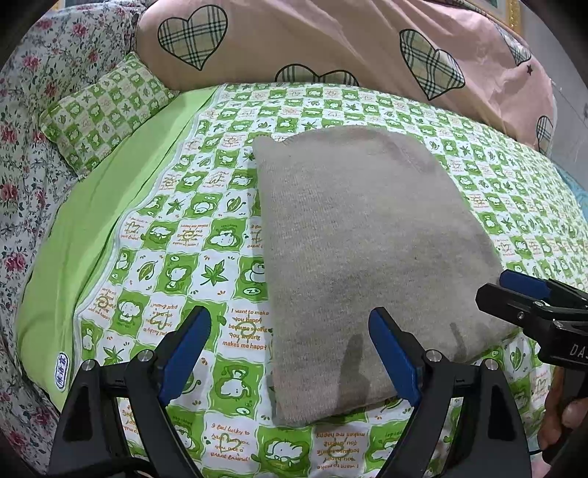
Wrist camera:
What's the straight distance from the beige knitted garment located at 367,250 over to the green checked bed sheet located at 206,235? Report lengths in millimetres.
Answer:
Approx. 164 mm
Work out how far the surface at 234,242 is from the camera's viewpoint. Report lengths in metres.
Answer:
Approx. 0.223 m
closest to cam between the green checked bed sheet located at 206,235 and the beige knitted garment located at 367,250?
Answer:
The beige knitted garment
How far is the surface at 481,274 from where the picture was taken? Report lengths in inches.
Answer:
Approx. 6.0 in
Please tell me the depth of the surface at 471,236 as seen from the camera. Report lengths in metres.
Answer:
Approx. 0.165 m
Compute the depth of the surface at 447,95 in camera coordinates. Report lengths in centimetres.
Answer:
Approx. 38.5 cm
